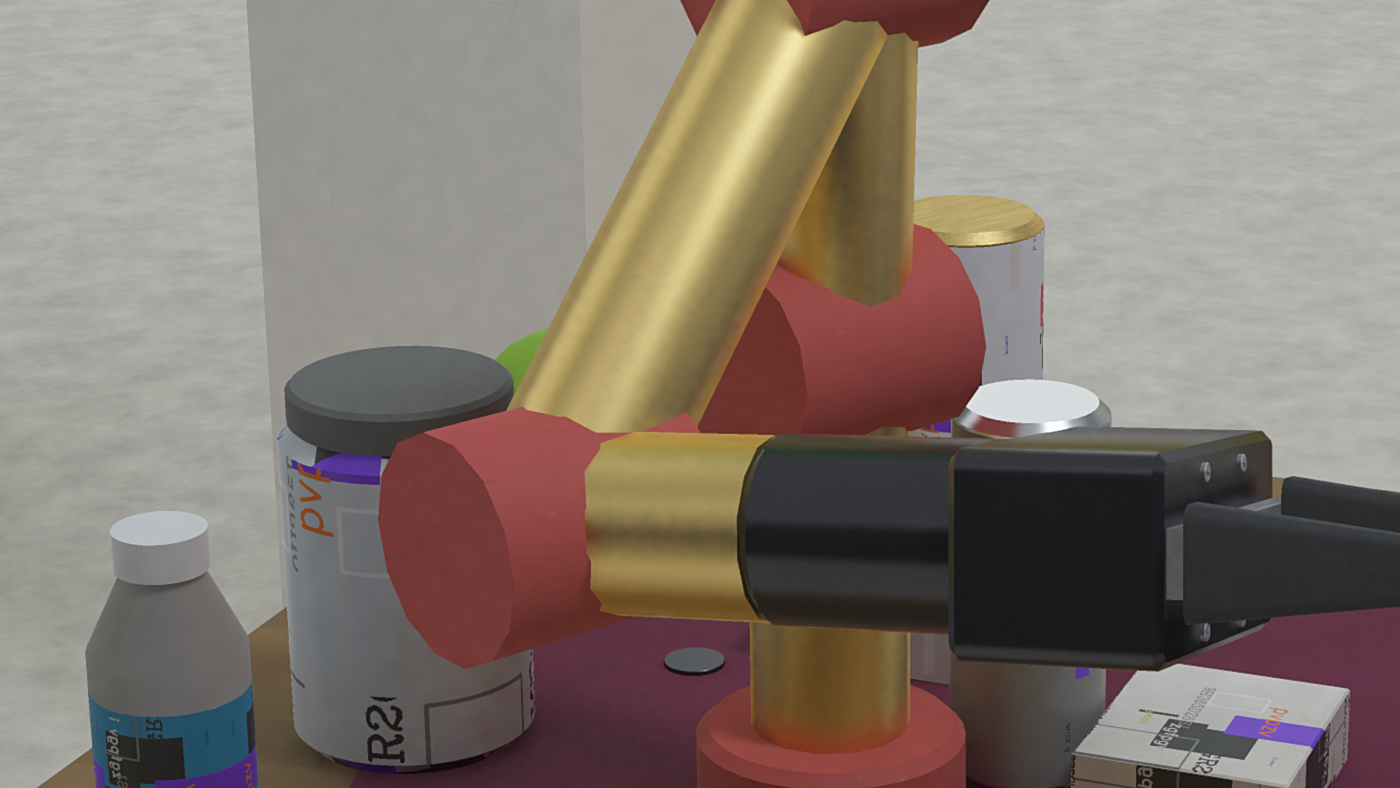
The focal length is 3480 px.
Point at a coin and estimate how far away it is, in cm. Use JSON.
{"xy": [694, 661], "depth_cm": 128.9}
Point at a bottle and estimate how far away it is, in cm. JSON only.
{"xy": [169, 665], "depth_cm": 106.4}
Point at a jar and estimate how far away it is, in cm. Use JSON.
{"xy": [345, 585], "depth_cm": 118.0}
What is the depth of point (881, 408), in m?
1.09
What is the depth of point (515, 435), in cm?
97.3
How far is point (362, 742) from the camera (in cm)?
119.7
